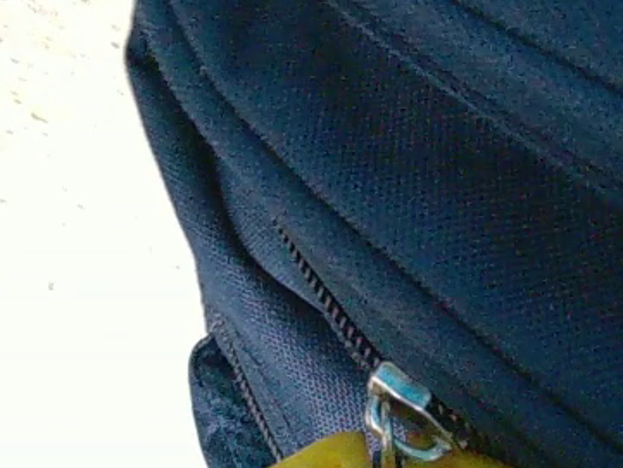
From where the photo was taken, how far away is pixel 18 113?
0.254 meters

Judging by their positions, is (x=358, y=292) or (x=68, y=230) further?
(x=68, y=230)

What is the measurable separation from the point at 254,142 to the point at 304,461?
41 mm

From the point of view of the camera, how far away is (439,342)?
0.245 ft

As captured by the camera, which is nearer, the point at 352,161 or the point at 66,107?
the point at 352,161

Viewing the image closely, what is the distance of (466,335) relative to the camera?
2.93 inches

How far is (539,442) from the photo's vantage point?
7.0 centimetres

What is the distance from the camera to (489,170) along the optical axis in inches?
3.03

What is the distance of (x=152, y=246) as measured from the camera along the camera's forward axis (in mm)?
226

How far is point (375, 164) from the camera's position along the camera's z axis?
0.081 meters

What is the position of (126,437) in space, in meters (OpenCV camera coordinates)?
(-0.058, 0.065, 0.222)

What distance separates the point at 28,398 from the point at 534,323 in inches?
8.28

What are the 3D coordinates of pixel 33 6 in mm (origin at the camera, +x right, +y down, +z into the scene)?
(-101, -84, 257)

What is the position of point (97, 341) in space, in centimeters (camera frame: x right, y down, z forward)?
(-7.0, 3.5, 23.0)

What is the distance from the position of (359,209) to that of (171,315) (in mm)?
151

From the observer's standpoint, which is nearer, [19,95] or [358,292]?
[358,292]

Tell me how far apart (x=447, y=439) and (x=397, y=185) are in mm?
30

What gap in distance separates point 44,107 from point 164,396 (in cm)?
11.2

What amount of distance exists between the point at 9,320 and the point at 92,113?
0.254 ft

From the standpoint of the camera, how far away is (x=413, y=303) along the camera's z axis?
77 mm

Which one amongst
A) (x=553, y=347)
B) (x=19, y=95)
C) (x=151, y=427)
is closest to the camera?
(x=553, y=347)

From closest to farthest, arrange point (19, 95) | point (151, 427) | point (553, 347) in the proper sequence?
point (553, 347)
point (151, 427)
point (19, 95)

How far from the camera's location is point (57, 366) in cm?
23.5
